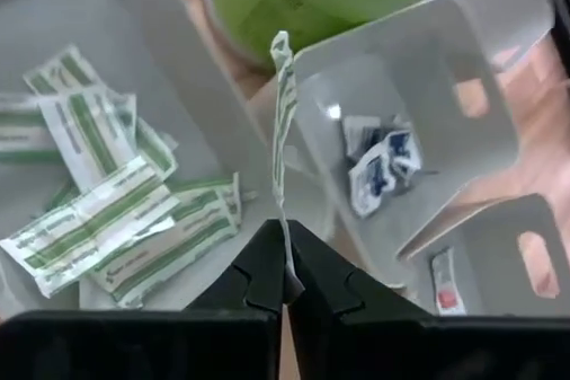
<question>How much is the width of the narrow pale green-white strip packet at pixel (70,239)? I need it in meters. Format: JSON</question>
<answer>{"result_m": 0.032}</answer>
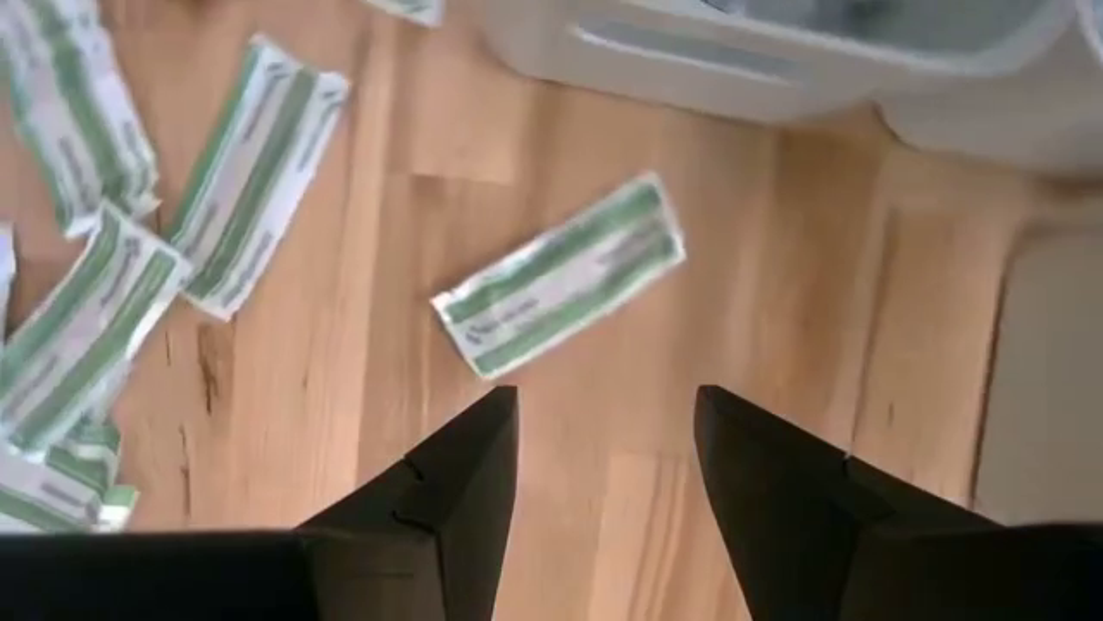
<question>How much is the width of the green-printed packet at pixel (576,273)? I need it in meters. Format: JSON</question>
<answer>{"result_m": 0.034}</answer>
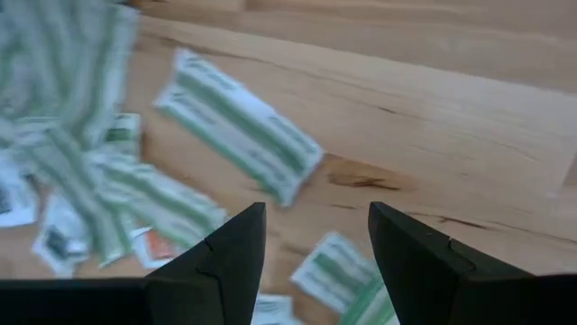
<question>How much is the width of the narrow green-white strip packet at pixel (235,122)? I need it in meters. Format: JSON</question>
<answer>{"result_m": 0.034}</answer>
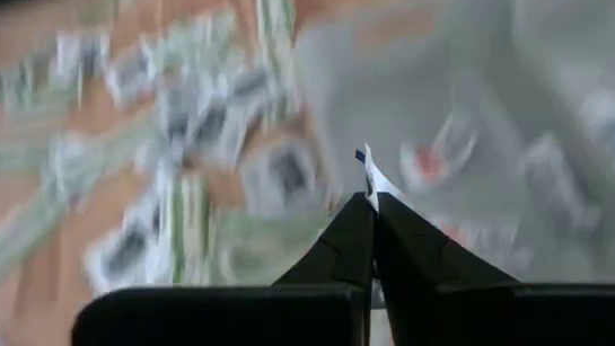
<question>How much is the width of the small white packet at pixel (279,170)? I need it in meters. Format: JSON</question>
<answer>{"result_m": 0.053}</answer>
